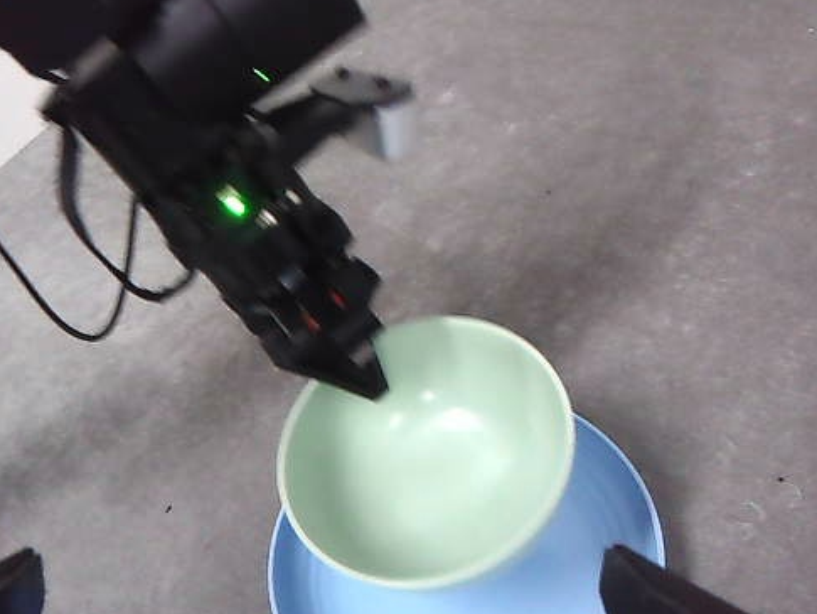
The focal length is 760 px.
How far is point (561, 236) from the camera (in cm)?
53.0
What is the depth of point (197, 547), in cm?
46.2
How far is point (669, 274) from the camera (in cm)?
48.4
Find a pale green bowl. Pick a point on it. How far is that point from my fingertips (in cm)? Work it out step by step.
Where the fingertips would meet: pixel (327, 571), depth ≈ 12.3 cm
Pale green bowl: pixel (418, 488), depth ≈ 37.4 cm
Ahead = object depth − fingertip depth = 37.4 − 12.3 = 25.1 cm
Right of the fingertips ≈ 4.7 cm
Down from the fingertips ≈ 1.9 cm
Straight-line distance = √(ahead² + right² + down²) = √(25.1² + 4.7² + 1.9²) = 25.6 cm
